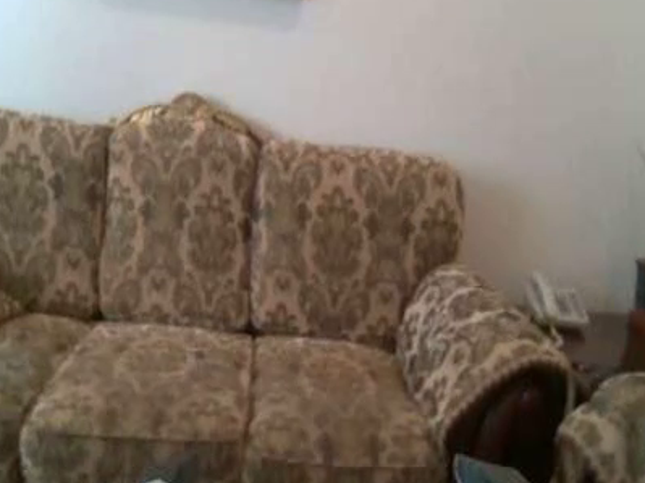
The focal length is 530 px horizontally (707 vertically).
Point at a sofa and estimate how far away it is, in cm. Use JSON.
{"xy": [207, 319], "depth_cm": 188.0}
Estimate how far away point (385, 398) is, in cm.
154.7
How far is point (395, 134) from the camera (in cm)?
214.2
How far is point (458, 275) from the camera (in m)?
1.82
